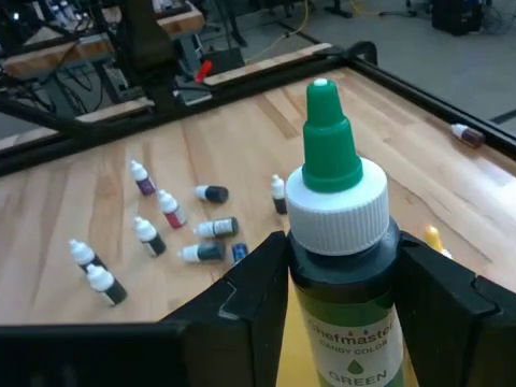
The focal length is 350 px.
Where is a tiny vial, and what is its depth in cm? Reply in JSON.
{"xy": [104, 284], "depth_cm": 31.7}
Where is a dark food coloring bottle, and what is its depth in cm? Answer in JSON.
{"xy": [140, 175], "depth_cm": 45.6}
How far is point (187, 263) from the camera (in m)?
0.361
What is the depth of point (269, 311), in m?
0.067
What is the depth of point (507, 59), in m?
2.654
